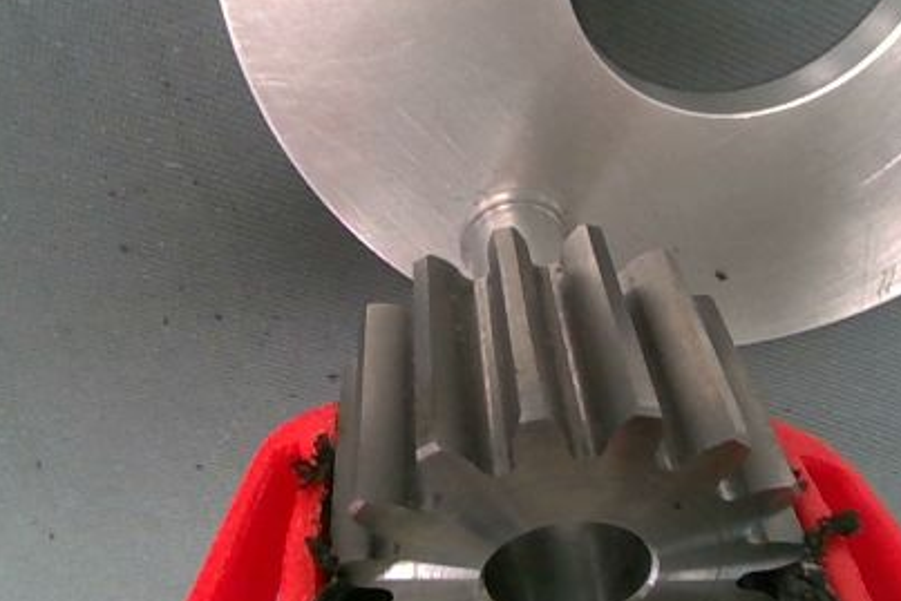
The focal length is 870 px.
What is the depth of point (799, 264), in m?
0.14
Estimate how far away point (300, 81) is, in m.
0.11
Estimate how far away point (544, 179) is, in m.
0.12
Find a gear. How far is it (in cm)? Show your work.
Position in the image: (564, 485)
Endpoints: (338, 460), (783, 460)
Size in pixels = 783 − 338 = 445 px
Actual size ≈ 3.8 cm
Depth = focal length × actual size / size in pixels = 870 × 3.8 / 445 = 7.4 cm
